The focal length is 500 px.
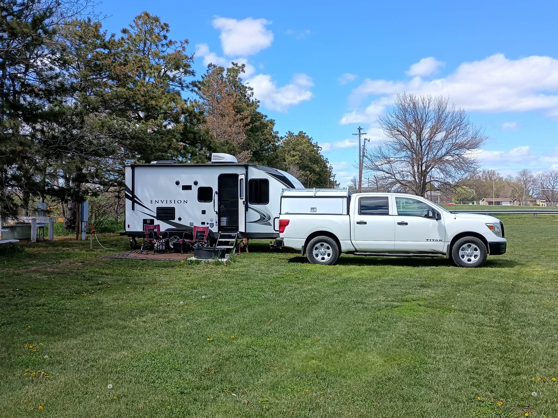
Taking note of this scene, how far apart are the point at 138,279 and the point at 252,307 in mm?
3540

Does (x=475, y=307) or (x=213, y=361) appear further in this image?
(x=475, y=307)

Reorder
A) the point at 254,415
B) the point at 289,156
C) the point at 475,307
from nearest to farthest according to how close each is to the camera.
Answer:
the point at 254,415
the point at 475,307
the point at 289,156

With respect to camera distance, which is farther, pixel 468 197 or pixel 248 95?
pixel 468 197

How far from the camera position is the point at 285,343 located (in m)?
5.79

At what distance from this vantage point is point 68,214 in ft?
74.1

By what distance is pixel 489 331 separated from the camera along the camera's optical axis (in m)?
6.29

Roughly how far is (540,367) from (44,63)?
13.5 m

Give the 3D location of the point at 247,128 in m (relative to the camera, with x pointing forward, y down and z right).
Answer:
(40.22, -6.50, -2.54)

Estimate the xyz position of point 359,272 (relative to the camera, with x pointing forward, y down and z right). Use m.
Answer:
(11.24, 1.42, 1.81)

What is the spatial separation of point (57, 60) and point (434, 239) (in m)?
11.0

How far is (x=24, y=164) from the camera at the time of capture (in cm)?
1208

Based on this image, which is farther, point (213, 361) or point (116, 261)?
point (116, 261)

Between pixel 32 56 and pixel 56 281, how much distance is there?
22.3ft

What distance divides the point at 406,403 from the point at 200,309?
4.02m

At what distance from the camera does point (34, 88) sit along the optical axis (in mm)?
13205

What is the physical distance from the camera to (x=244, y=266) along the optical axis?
1222 cm

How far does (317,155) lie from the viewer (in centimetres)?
6864

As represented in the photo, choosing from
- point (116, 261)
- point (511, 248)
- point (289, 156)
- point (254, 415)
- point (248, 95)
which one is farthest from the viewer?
point (289, 156)

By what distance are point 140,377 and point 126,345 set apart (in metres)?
1.07

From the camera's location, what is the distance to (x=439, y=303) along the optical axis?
787 centimetres

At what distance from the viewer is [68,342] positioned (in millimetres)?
5738

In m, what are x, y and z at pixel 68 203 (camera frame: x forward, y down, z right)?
(18.79, -0.20, -7.97)
